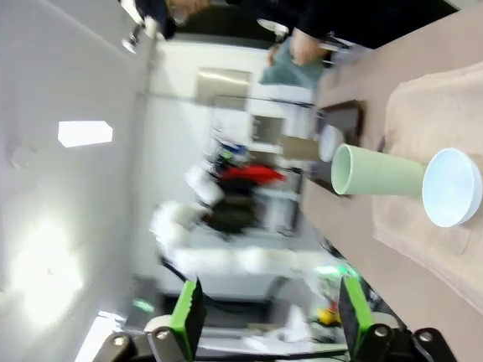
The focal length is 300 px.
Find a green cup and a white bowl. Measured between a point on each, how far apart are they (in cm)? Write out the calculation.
Green cup: pixel (362, 171), depth ≈ 47.2 cm
White bowl: pixel (452, 188), depth ≈ 38.6 cm
Gap in the image plane ≈ 11.9 cm
Depth gap = 47.2 - 38.6 = 8.6 cm
Total distance = sqrt(gap in the image plane^2 + depth gap^2) = sqrt(11.9^2 + 8.6^2) = 14.7 cm
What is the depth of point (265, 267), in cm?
113.5
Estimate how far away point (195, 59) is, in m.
4.125
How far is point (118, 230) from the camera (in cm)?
388.5
